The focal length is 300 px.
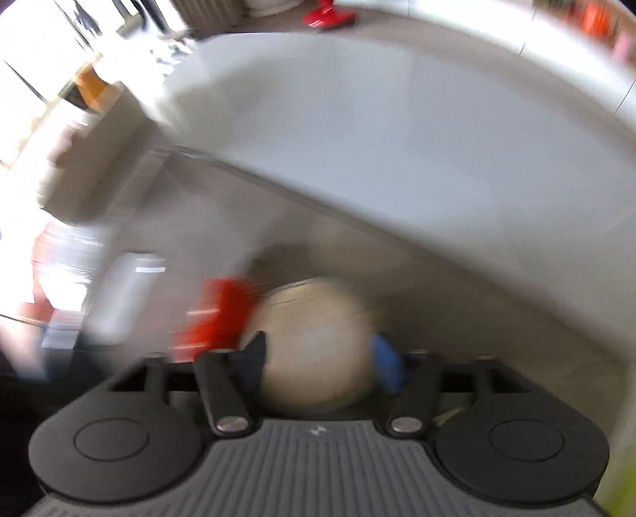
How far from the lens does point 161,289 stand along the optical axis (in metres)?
0.28

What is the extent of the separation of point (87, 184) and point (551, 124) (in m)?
0.68

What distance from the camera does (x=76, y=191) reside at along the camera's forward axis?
32.9 centimetres

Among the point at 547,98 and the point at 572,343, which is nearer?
the point at 572,343

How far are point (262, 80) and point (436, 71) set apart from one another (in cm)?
24.9

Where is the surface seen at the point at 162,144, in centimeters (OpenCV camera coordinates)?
(-22.9, -18.0, 35.1)

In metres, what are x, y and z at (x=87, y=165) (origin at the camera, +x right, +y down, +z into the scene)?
(-0.363, -0.162, 0.327)

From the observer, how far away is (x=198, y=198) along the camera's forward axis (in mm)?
308

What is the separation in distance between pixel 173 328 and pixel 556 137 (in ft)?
1.67

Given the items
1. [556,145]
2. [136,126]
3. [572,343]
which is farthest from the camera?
[136,126]

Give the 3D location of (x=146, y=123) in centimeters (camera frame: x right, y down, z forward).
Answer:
(-28.9, -23.9, 37.8)

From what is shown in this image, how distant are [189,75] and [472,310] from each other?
0.55 meters

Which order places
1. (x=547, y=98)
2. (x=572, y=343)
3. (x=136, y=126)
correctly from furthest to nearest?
(x=547, y=98)
(x=136, y=126)
(x=572, y=343)

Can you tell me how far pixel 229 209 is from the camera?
0.30 m

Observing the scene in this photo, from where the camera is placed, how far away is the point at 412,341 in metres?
0.23

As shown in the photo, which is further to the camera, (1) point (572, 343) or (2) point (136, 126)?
(2) point (136, 126)

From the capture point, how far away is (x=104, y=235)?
324mm

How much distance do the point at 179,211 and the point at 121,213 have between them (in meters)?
0.11

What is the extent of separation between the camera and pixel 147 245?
0.992ft

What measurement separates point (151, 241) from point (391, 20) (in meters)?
1.42

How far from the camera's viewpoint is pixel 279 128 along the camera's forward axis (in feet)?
1.08

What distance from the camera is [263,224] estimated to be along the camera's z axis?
290 millimetres
